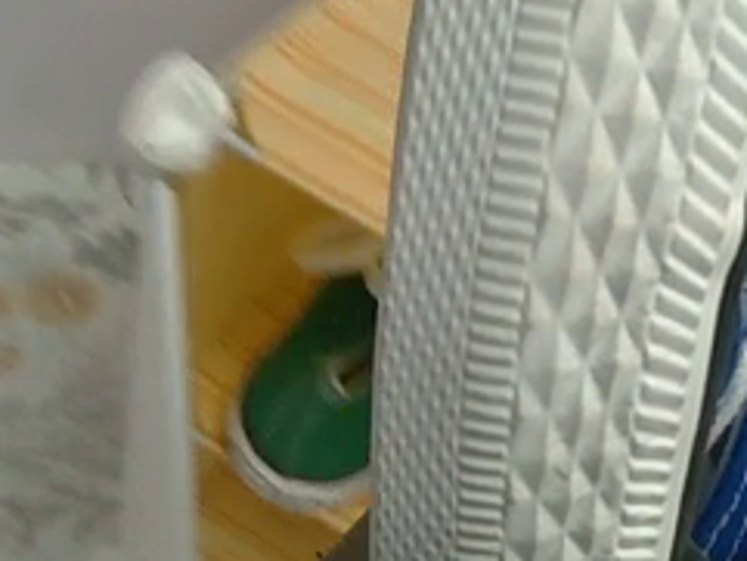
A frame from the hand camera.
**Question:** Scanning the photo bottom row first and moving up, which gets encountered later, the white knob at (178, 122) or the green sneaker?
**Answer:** The white knob

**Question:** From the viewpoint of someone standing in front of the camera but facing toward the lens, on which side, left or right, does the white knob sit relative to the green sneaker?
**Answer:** Right

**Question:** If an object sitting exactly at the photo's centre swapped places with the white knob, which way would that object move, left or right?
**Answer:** Left

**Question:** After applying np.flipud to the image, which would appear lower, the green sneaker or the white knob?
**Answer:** The white knob

